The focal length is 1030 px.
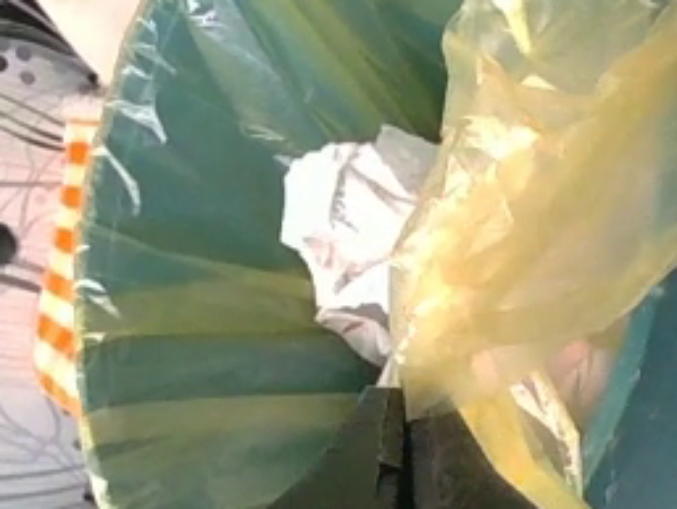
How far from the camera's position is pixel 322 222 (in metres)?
0.336

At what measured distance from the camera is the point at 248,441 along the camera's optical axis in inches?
14.14

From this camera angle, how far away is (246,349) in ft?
1.229

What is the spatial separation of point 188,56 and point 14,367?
2.041 ft

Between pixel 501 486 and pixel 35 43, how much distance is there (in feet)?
2.825

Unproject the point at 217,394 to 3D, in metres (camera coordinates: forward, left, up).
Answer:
(0.365, 0.042, -0.050)

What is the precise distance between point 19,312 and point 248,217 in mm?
588

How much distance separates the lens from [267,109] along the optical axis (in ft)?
1.187

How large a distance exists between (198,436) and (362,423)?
24.1 cm

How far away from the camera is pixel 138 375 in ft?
1.178

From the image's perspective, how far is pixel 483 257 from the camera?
0.137 meters

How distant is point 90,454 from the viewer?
13.35 inches

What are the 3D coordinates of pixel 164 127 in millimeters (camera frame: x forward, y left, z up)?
(360, 60, 44)

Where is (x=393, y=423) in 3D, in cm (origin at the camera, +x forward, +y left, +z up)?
(12.3, -0.7, -2.0)

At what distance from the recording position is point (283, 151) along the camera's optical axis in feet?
1.215

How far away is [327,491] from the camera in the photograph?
0.100 metres
